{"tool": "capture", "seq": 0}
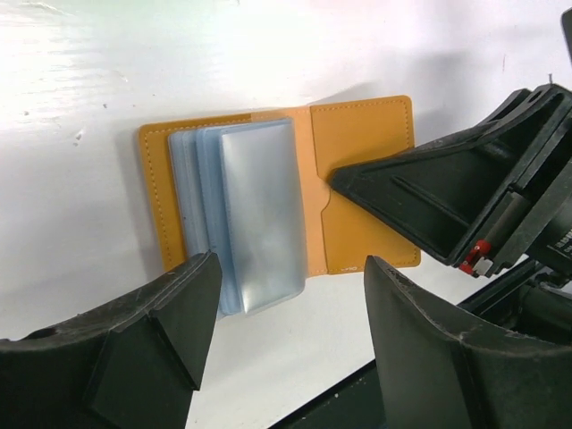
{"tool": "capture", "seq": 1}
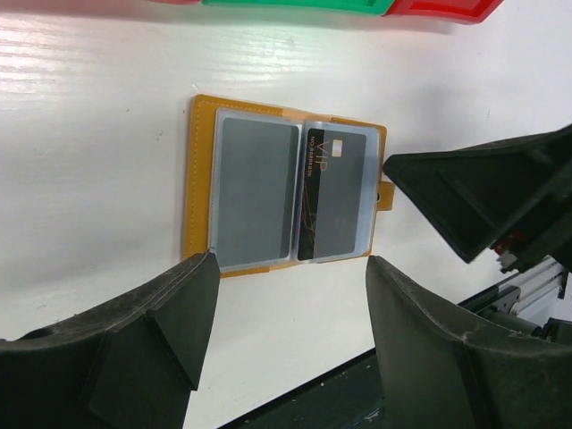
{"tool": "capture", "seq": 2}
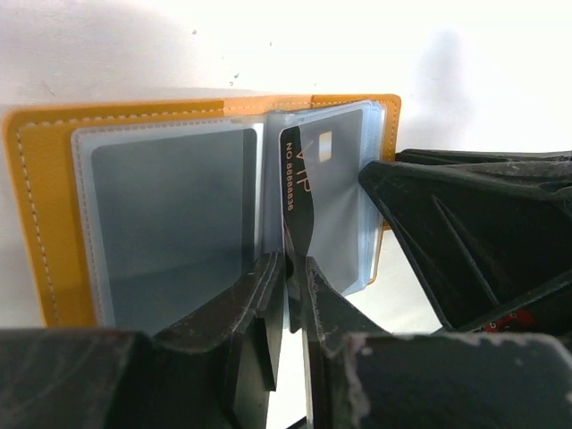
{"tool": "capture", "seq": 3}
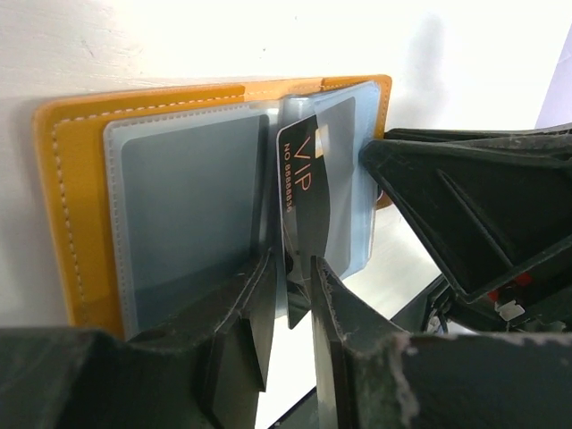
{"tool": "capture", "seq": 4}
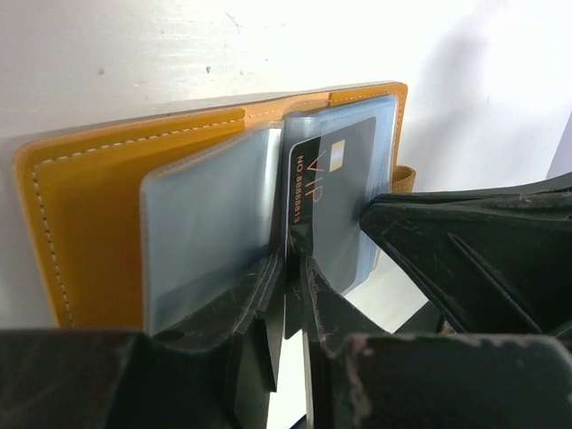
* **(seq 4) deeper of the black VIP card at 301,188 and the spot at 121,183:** the black VIP card at 301,188
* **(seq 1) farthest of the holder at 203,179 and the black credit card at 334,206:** the black credit card
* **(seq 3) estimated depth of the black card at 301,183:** 14.6 cm
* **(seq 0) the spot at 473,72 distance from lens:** 31.1 cm
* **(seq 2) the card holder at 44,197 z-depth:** 10.5 cm
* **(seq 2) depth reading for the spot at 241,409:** 7.5 cm
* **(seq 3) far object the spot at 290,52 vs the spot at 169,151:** the spot at 290,52
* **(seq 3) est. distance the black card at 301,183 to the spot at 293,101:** 3.0 cm
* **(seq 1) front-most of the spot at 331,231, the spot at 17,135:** the spot at 17,135
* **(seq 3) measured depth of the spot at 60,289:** 9.8 cm
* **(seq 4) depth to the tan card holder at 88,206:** 9.0 cm
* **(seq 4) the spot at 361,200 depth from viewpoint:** 16.9 cm
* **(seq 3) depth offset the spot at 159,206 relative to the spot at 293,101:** -2.5 cm
